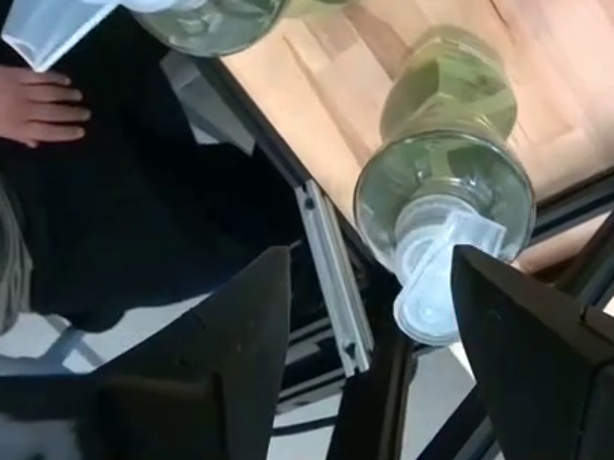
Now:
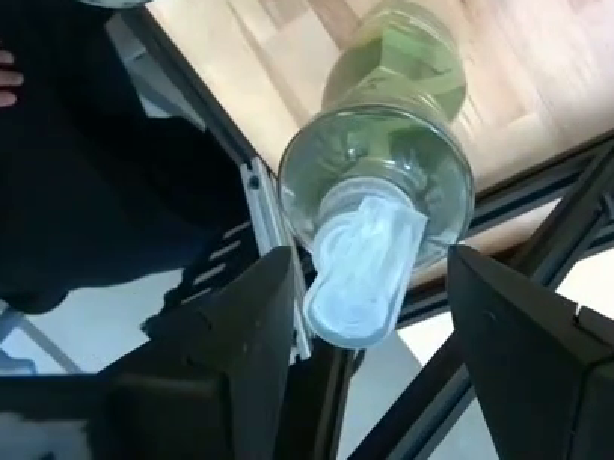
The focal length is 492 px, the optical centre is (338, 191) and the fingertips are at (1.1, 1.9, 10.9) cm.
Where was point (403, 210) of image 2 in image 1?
[482, 222]
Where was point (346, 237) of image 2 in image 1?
[427, 247]
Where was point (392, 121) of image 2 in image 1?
[452, 142]
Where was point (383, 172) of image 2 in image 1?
[451, 189]
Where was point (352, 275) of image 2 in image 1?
[435, 279]
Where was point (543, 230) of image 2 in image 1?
[594, 243]
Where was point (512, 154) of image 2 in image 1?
[558, 170]
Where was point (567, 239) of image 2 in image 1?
out of view
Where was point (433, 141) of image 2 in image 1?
[495, 159]
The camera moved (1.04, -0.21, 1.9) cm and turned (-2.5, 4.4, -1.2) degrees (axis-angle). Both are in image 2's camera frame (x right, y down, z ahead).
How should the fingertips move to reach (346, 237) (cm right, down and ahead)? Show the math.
In image 1: (427, 247)
Lens distortion: small
With the camera's turn undone = (427, 247) rotated by (2.5, -4.4, 1.2) degrees = (387, 226)
Disparity in x = 387 - 346 = 41 px
Pixels from centre = 387 - 338 = 49 px
Depth = (focal length * move right - pixels from centre * move ahead) / disparity = (492 * 1.04 - 49 * 1.9) / 41 = (511.68 - 93.1) / 41 = 418.58 / 41 = 10.2 cm
Right of the camera = (x - centre x) * depth / focal length = (346 - 338) * 10.2 / 492 = 0.2 cm
Down from the camera = (y - centre y) * depth / focal length = (237 - 191) * 10.2 / 492 = 1.0 cm
Offset = (right, down, depth) - fingertips = (0.2, 1.0, 10.2) - (1.1, 1.9, 10.9) = (-0.9, -0.9, -0.7) cm
Between the fingers? maybe
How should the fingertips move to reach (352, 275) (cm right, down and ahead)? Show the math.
In image 1: (435, 279)
Lens distortion: small
With the camera's turn undone = (435, 279) rotated by (2.5, -4.4, 1.2) degrees = (394, 258)
Disparity in x = 394 - 352 = 42 px
Pixels from centre = 394 - 338 = 56 px
Depth = (focal length * move right - pixels from centre * move ahead) / disparity = (492 * 1.04 - 56 * 1.9) / 42 = (511.68 - 106.4) / 42 = 405.28 / 42 = 9.6 cm
Right of the camera = (x - centre x) * depth / focal length = (352 - 338) * 9.6 / 492 = 0.3 cm
Down from the camera = (y - centre y) * depth / focal length = (275 - 191) * 9.6 / 492 = 1.6 cm
Offset = (right, down, depth) - fingertips = (0.3, 1.6, 9.6) - (1.1, 1.9, 10.9) = (-0.8, -0.3, -1.3) cm
Between the fingers? yes
